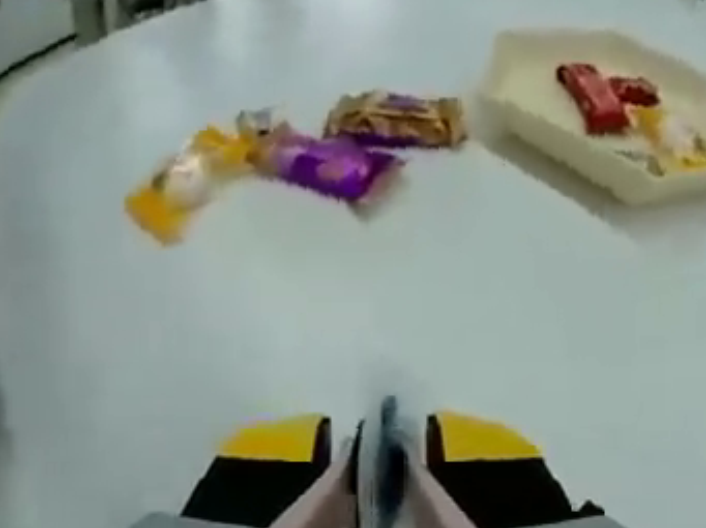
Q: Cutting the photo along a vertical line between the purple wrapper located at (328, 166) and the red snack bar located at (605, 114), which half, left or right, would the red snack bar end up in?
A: right
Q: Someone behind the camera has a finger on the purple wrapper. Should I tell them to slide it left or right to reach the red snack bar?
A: right
